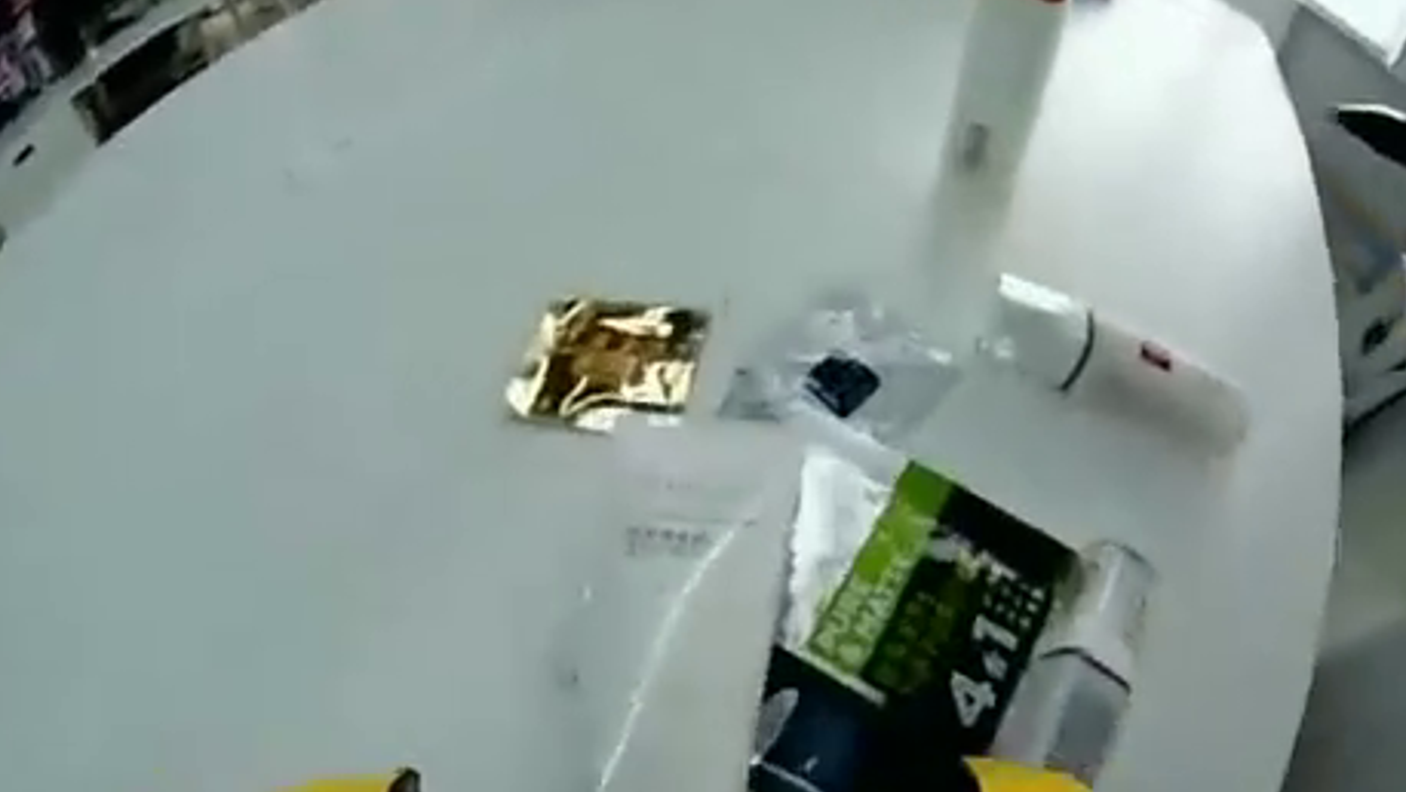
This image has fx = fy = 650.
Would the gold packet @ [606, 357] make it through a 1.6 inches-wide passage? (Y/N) N
